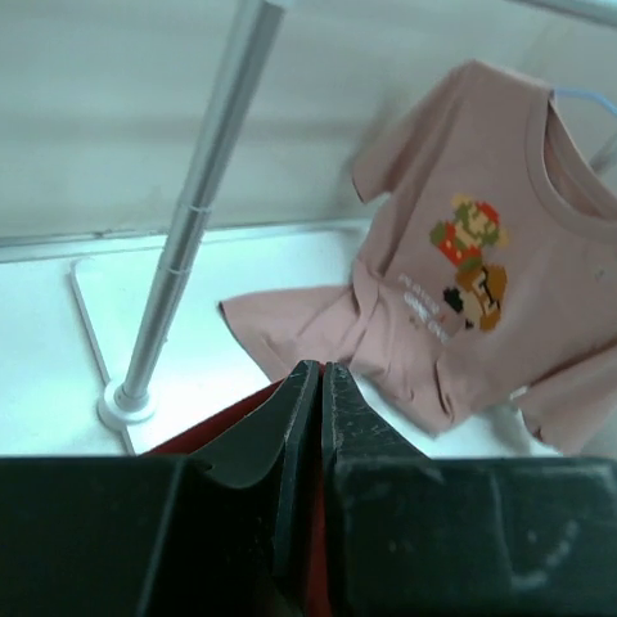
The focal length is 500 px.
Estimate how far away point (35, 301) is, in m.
0.561
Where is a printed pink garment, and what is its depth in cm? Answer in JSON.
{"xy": [507, 277], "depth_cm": 66.1}
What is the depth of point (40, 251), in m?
0.601
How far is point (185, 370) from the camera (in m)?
0.593
